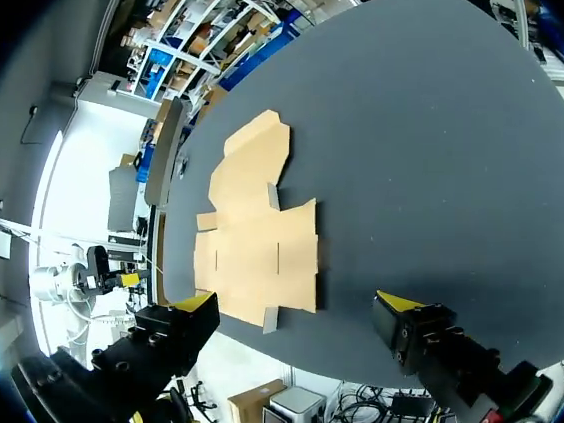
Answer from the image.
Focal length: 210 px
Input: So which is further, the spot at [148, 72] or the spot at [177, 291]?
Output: the spot at [148, 72]
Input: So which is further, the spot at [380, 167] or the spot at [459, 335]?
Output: the spot at [380, 167]
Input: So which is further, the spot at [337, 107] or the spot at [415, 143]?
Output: the spot at [337, 107]
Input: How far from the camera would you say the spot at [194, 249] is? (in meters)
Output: approx. 0.535 metres
